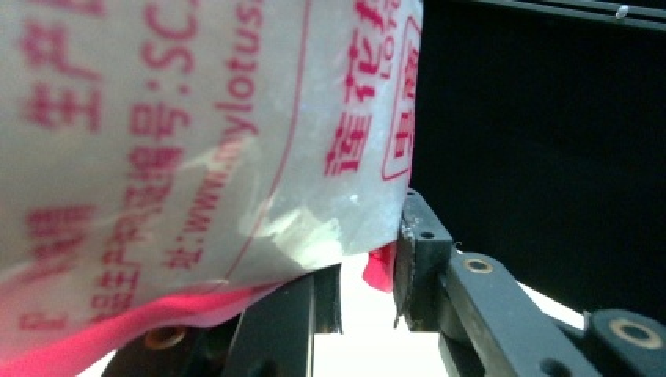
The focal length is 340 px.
Question: Pick the nearer of point x=58, y=244 and point x=523, y=302.
Answer: point x=58, y=244

Question: Tell me whether point x=396, y=288 is closer to the camera than point x=278, y=193.
Answer: no

Question: Estimate how far from the lens point x=234, y=237 is.
Answer: 2.1 inches

Question: Need depth of point x=258, y=283 from the camera.
Answer: 2.4 inches

Question: Determine whether point x=231, y=96 is positioned at a distance of less than 2.2 inches from the camera.
Answer: yes

Question: Compute the norm of the vector from point x=234, y=237 to point x=278, y=193.
Answer: 0.4 inches

